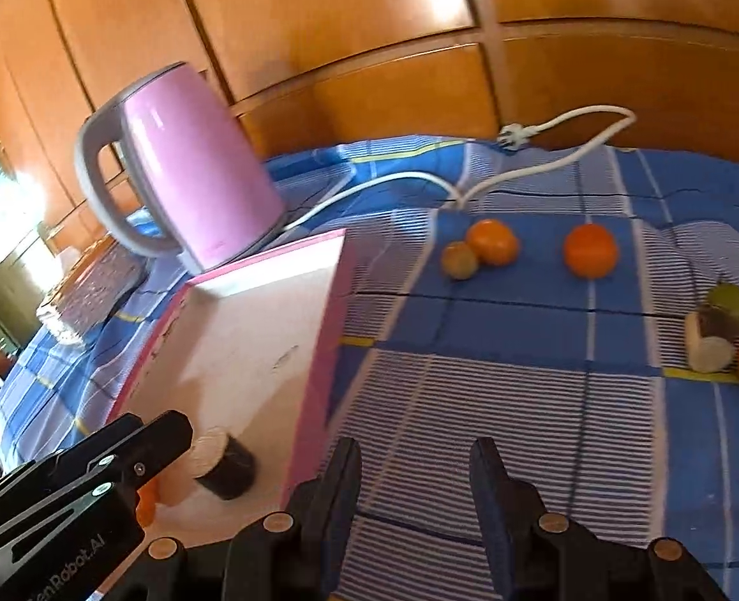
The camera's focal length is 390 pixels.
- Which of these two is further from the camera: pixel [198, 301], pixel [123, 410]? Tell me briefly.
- It's pixel [198, 301].
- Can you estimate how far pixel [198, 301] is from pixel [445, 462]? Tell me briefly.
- Around 12.0 in.
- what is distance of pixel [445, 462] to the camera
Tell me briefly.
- Depth: 6.9 in.
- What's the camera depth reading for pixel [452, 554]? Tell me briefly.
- Looks like 5.4 in.
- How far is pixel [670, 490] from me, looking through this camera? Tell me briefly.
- Approximately 4.7 in.
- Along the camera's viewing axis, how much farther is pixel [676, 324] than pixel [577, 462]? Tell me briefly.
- Estimated 1.4 in.
